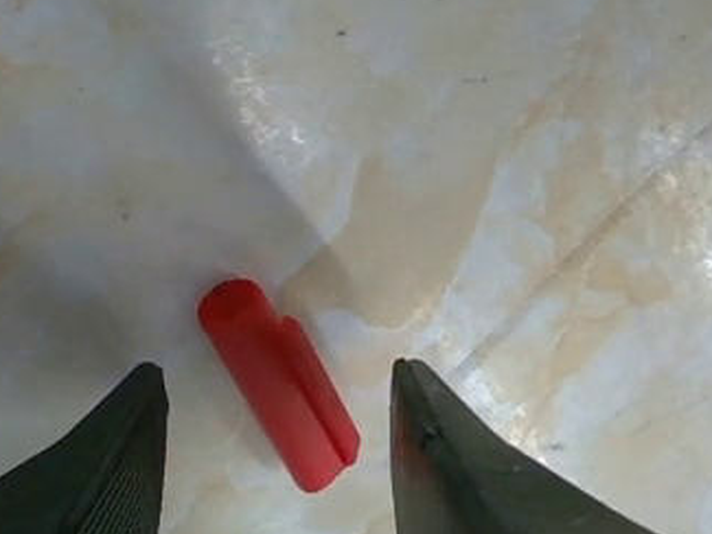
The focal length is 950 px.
The real-world distance between the spot at x=623, y=103 and the spot at x=42, y=132 is approximately 9.5 cm.
The spot at x=533, y=169 is at a depth of 16.2 cm.
From where the picture was taken, the spot at x=386, y=84 is about 14.3 cm away.
Measured from the camera, the closer of the spot at x=623, y=103 and the spot at x=42, y=132 is the spot at x=42, y=132.
Going straight from the spot at x=386, y=84 to the spot at x=336, y=93 covers 0.8 cm.
In this image, the depth of the spot at x=590, y=384 is roughly 19.3 cm.
The Euclidean distance from the spot at x=121, y=370 to the spot at x=533, y=169 measures 7.6 cm.
